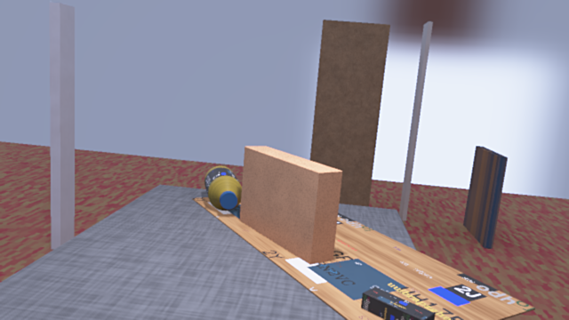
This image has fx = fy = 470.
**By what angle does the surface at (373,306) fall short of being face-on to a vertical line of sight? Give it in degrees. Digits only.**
90

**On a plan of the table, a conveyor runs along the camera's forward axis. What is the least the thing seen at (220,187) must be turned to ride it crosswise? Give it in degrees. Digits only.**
76

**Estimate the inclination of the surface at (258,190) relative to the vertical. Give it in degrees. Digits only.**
0

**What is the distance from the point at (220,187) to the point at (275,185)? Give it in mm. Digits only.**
159

